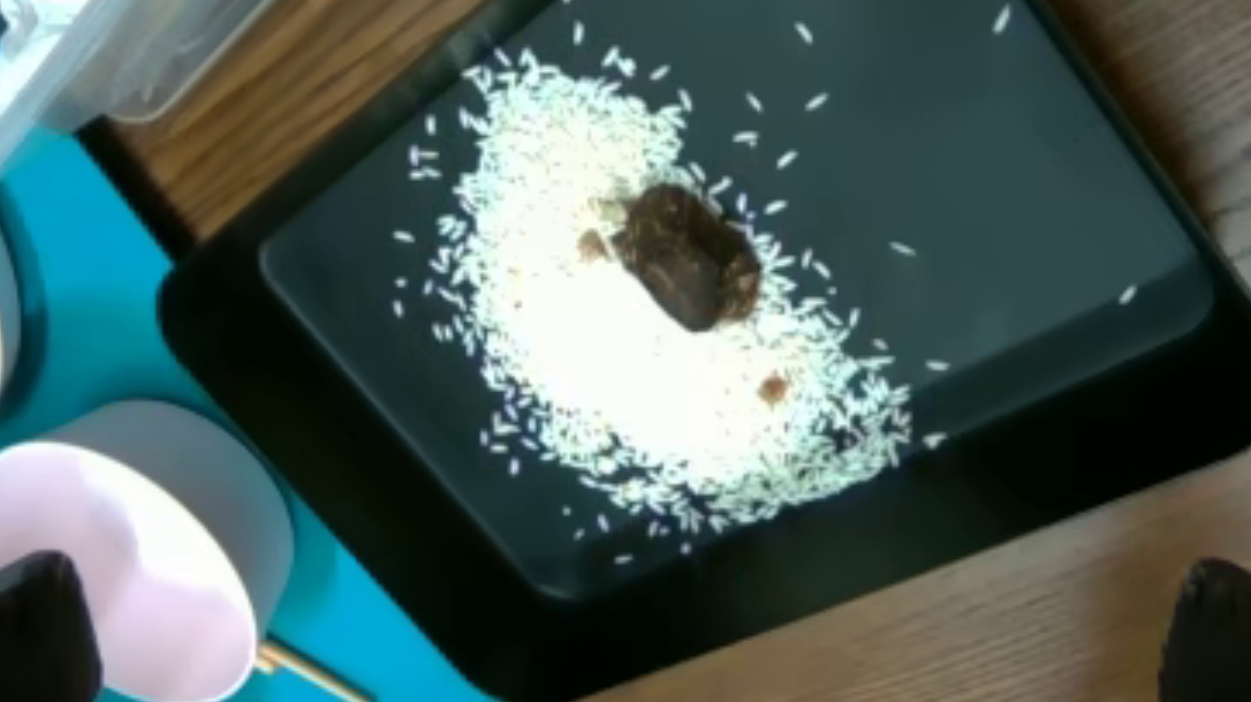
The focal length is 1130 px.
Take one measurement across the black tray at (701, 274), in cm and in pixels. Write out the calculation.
Real size: about 19.5 cm
Edge pixels: (482, 7), (939, 563)
Apparent size = sqrt((939 - 482)^2 + (563 - 7)^2) = 720 px
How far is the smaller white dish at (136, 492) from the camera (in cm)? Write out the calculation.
Real size: about 10.1 cm
Edge pixels: (46, 440), (257, 645)
Apparent size = sqrt((257 - 46)^2 + (645 - 440)^2) = 294 px
Distance = focal length * real size / apparent size = 1130 * 10.1 / 294 = 38.8 cm
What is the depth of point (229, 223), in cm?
34.9
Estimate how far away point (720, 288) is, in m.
0.306
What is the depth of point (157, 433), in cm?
39.0
